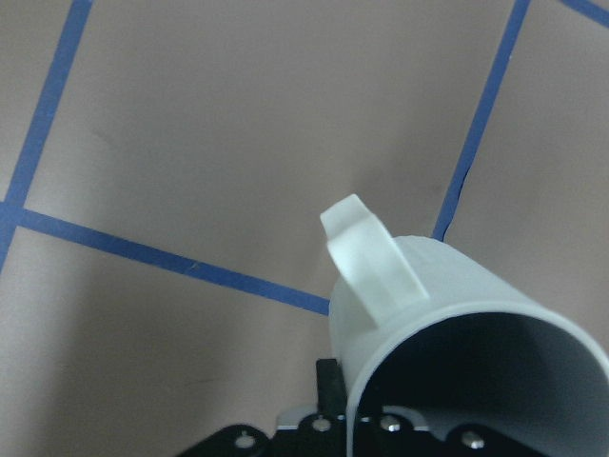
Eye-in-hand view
range to the spot at pixel (23, 252) - 23.3 cm.
distance camera to the spot at pixel (442, 147) - 27.0 cm.
the spot at pixel (524, 184) depth value - 28.2 cm.
the spot at pixel (27, 399) camera depth - 23.9 cm.
depth to the spot at pixel (121, 82) - 23.4 cm.
the spot at pixel (265, 419) depth value - 26.5 cm.
the spot at pixel (57, 166) camera depth - 23.2 cm.
